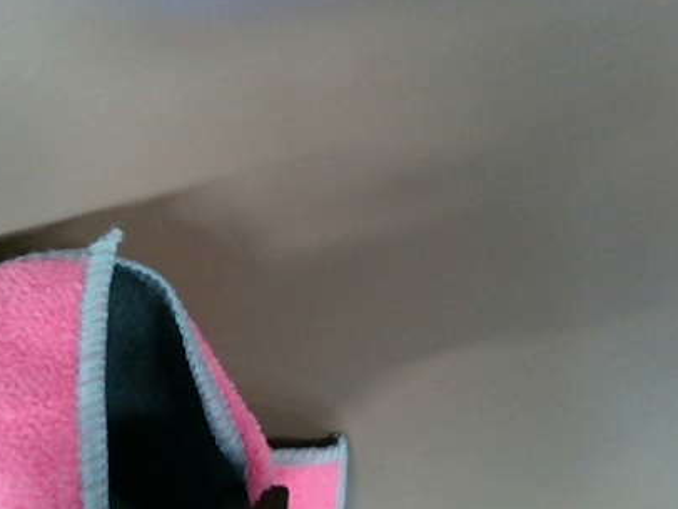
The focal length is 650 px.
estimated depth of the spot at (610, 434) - 0.265 meters.
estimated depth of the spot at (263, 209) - 0.193 meters.
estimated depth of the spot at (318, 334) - 0.218 meters.
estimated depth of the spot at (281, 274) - 0.205 meters.
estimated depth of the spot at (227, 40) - 0.171 meters.
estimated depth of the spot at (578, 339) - 0.239 meters.
